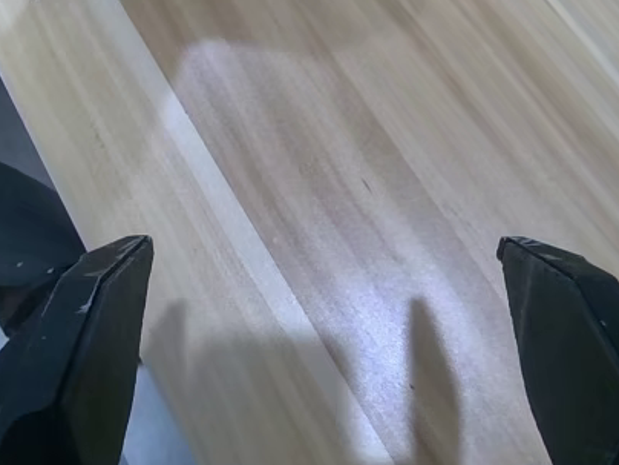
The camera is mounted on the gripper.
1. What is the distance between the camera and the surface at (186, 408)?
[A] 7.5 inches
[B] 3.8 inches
[A]
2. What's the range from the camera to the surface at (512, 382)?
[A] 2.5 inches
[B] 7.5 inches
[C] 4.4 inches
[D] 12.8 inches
[B]
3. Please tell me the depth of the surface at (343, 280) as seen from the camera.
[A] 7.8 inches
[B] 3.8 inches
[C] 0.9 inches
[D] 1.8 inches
[A]
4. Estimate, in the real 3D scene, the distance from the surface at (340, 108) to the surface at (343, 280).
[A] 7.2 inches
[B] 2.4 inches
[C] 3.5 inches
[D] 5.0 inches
[B]
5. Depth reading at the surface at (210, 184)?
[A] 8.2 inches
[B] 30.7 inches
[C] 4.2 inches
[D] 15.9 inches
[A]
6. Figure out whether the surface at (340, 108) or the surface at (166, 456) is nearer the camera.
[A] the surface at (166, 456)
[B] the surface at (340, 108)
[B]
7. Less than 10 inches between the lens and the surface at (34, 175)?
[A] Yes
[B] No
[B]
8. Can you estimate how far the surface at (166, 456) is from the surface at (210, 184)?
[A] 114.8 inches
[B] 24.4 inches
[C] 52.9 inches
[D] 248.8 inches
[B]
